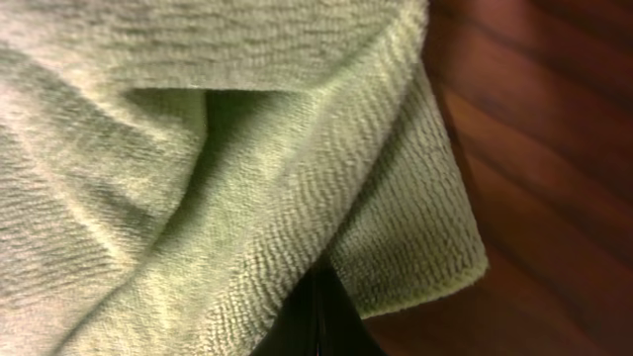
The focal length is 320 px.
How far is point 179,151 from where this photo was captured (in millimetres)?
91

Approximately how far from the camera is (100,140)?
0.087 metres

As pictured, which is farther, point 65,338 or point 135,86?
point 65,338

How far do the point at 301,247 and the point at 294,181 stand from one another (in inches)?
0.68

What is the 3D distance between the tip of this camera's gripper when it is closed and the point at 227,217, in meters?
0.034

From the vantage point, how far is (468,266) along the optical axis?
87mm

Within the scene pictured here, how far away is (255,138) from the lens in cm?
9.4

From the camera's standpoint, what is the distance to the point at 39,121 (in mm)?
84

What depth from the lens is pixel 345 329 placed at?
6.0 centimetres

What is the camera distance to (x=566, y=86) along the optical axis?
83 millimetres

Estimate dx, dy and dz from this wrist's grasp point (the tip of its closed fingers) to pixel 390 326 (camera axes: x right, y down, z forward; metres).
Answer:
(0.023, 0.010, 0.000)

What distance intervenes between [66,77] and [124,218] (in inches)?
1.60

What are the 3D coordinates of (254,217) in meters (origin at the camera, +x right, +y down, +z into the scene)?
(-0.017, 0.011, 0.091)

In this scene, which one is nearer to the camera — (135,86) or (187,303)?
(135,86)

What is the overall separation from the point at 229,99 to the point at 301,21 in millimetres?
31

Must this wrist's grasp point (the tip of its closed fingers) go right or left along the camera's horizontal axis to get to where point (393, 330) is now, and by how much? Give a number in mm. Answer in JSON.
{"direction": "right", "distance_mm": 24}

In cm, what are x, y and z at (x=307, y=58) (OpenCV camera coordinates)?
(-0.2, -2.9, 8.0)

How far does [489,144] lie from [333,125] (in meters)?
0.044

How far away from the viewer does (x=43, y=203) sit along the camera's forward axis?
0.311 feet

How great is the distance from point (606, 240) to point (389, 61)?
0.244 ft

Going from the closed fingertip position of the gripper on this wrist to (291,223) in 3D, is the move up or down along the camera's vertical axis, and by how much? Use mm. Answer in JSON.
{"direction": "up", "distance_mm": 23}

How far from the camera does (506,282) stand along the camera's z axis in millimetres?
89

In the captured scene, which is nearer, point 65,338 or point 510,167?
point 510,167

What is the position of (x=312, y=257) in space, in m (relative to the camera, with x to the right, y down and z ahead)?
(0.000, 0.021, 0.085)

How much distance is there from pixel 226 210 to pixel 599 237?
10.4 centimetres
